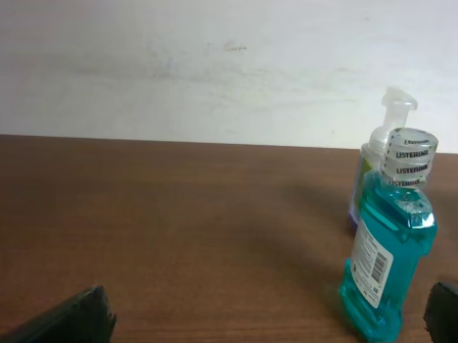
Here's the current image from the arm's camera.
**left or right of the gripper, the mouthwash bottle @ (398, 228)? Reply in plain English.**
It's right for the mouthwash bottle @ (398, 228).

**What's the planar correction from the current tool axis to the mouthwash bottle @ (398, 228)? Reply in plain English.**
It's 8.6cm to the right and 5.4cm down.

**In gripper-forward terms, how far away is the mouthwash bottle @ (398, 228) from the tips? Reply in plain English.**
The mouthwash bottle @ (398, 228): 11.9cm.

